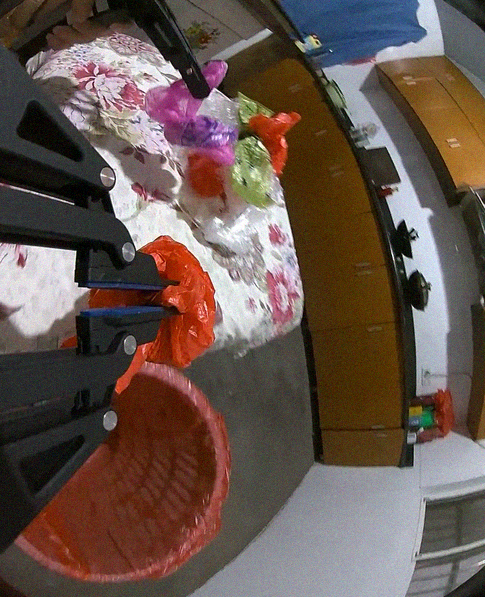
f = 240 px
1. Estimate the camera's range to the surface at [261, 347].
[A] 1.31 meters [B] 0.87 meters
[A]
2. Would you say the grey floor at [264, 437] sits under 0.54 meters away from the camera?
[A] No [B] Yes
[A]
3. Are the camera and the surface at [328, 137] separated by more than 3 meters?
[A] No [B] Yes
[A]
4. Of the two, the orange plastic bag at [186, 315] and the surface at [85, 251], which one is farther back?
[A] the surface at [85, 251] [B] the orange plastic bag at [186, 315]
[B]
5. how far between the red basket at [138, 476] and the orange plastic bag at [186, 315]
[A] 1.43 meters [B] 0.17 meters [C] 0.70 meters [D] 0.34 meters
[D]
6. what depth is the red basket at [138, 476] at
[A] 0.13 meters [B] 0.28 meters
[B]
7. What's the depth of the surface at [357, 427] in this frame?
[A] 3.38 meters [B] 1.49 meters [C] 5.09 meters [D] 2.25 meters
[B]
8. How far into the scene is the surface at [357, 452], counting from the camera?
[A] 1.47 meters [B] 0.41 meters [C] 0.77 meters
[A]
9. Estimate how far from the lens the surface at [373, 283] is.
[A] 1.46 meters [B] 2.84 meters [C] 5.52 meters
[A]
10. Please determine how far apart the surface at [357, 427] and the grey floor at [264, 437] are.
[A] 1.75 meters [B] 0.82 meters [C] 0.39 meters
[B]
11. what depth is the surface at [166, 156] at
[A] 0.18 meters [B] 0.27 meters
[B]
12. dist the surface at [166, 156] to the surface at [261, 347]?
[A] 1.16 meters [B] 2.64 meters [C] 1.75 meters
[A]
